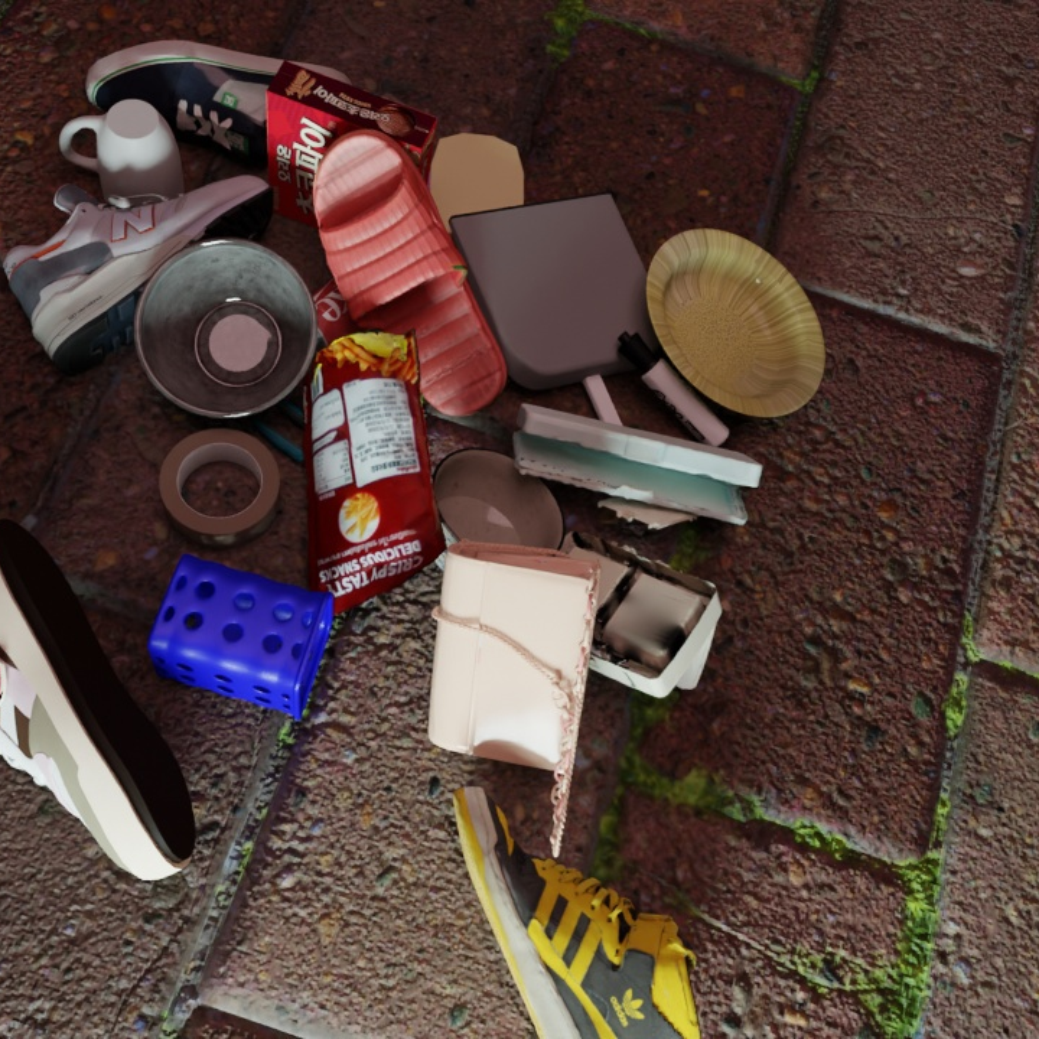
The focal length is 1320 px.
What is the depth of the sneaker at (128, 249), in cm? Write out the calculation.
Edges: (41, 349), (257, 176)
Real size parallel to the image plane ≈ 23.1 cm
Size in pixels = √((257 - 41)² + (349 - 176)²) = 277 px
Depth = focal length · real size / size in pixels = 1320 · 23.1 / 277 = 110.1 cm
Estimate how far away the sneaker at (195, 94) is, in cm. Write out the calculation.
Edges: (86, 75), (265, 112)
Real size parallel to the image plane ≈ 16.3 cm
Size in pixels = √((265 - 86)² + (112 - 75)²) = 183 px
Depth = focal length · real size / size in pixels = 1320 · 16.3 / 183 = 117.6 cm
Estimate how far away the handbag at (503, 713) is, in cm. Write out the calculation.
Edges: (590, 563), (550, 855)
Real size parallel to the image plane ≈ 20.3 cm
Size in pixels = √((590 - 550)² + (855 - 563)²) = 295 px
Depth = focal length · real size / size in pixels = 1320 · 20.3 / 295 = 90.8 cm
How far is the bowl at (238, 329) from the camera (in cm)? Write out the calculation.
Edges: (133, 330), (319, 330)
Real size parallel to the image plane ≈ 15.1 cm
Size in pixels = 319 - 133 = 186 px
Depth = focal length · real size / size in pixels = 1320 · 15.1 / 186 = 107.2 cm
